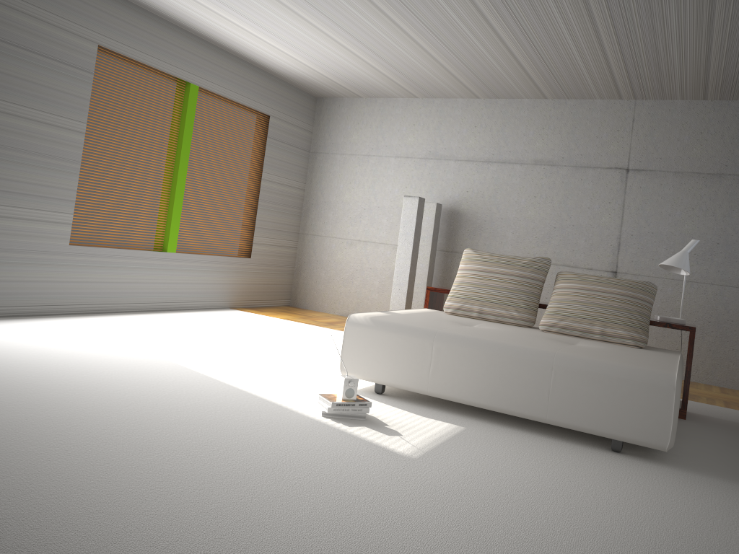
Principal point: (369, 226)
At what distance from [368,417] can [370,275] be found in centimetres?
512

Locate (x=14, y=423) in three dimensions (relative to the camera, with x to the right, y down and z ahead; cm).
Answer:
(-162, 90, 291)

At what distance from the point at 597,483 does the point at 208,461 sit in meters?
1.86

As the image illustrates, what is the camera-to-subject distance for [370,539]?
7.24 ft

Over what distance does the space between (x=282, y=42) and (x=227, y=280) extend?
10.0ft

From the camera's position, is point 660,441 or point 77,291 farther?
point 77,291

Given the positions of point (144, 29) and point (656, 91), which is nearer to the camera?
point (144, 29)

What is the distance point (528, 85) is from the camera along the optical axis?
7520 millimetres

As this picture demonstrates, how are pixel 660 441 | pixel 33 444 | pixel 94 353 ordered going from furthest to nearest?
pixel 94 353 → pixel 660 441 → pixel 33 444

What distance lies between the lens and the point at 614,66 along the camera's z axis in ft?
21.2

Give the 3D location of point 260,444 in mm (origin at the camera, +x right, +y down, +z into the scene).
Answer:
(-520, 1047, 3052)

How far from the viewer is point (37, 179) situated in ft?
18.6

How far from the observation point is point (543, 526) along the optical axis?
8.22 ft

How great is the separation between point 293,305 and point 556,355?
6008mm

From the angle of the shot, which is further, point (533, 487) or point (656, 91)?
point (656, 91)

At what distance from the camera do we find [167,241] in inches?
282

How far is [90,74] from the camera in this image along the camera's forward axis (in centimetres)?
605

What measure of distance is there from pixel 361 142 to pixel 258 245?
209 centimetres

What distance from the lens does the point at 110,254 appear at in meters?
6.47

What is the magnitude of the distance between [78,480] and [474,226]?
6.47 m

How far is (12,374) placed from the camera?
372 cm

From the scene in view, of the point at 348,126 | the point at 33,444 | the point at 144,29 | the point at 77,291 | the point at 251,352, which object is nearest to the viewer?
the point at 33,444

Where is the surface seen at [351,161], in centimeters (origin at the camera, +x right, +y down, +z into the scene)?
(-27, -93, 920)
